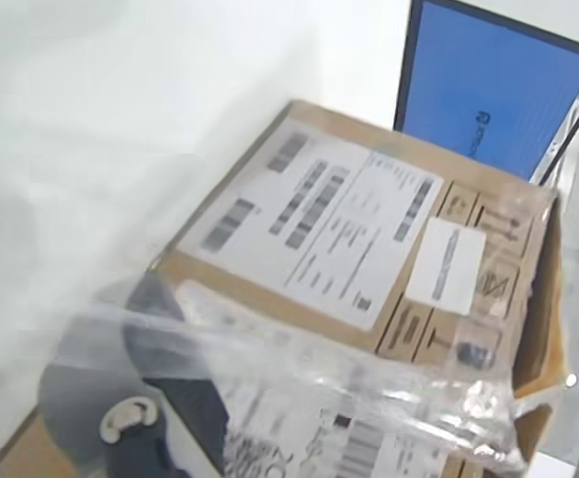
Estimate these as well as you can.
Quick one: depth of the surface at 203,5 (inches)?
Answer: Roughly 7.3 in.
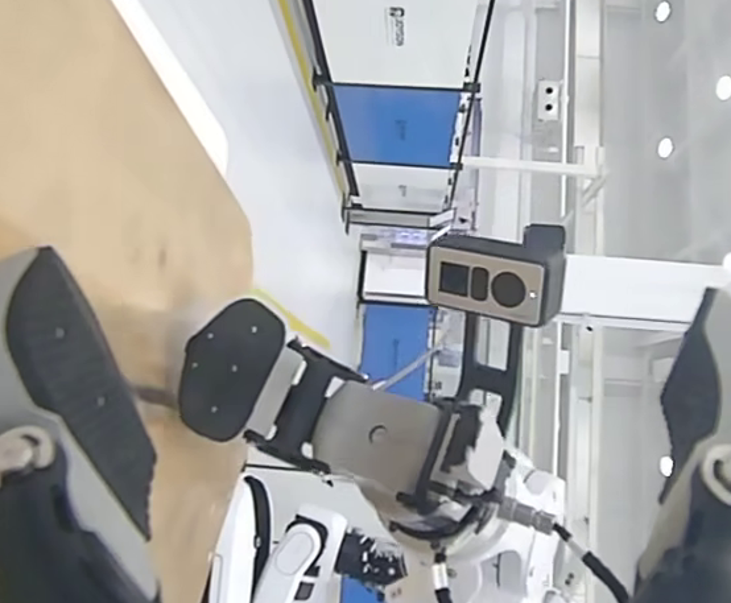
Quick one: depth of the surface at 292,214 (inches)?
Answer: Roughly 162.4 in.
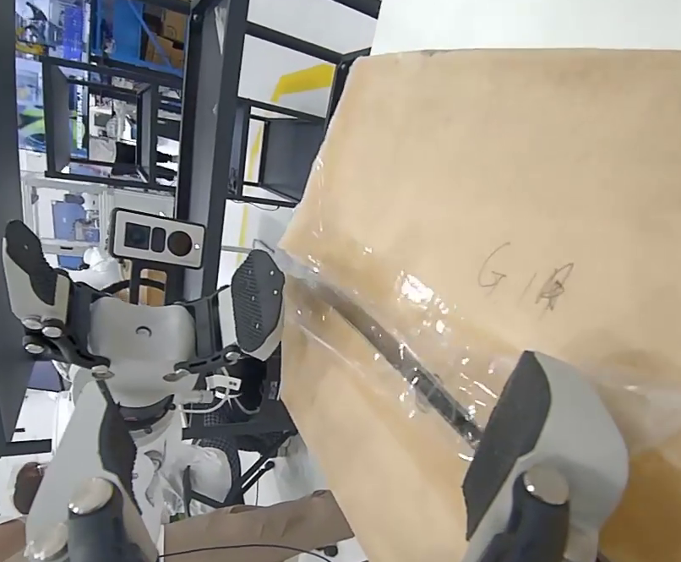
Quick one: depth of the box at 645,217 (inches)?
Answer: Roughly 4.6 in.
